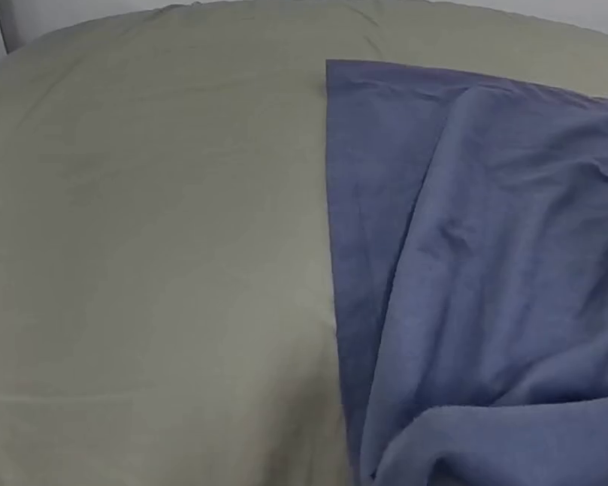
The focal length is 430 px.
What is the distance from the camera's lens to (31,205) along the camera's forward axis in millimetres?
321

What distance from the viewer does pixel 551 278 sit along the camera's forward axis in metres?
0.208

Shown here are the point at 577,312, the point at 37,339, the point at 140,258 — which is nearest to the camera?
the point at 577,312

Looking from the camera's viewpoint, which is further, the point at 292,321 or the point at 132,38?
the point at 132,38

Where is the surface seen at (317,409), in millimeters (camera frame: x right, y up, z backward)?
(4, -72, -177)

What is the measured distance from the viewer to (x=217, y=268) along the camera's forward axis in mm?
245

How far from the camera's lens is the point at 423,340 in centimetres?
18.9

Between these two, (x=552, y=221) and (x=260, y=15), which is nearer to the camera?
(x=552, y=221)

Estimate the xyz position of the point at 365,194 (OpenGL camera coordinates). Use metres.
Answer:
(0.040, 0.033, -0.280)

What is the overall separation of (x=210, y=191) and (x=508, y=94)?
0.283 meters

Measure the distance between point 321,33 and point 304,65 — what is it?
159 millimetres

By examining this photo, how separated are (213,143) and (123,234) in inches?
4.45

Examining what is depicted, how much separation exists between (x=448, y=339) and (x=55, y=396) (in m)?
0.204

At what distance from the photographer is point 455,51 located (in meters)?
0.528

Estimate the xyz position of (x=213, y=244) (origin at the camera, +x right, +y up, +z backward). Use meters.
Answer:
(-0.055, 0.000, -0.259)

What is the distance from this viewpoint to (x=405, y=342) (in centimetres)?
18.9

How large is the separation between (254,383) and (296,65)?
1.306ft

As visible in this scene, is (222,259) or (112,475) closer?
(112,475)

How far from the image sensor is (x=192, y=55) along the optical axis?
0.550 metres

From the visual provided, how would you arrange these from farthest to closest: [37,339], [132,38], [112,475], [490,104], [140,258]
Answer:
[132,38] → [490,104] → [140,258] → [37,339] → [112,475]

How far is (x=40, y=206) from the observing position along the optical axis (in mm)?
317

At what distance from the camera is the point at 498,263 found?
0.221m

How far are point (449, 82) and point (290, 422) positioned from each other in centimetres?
35.4
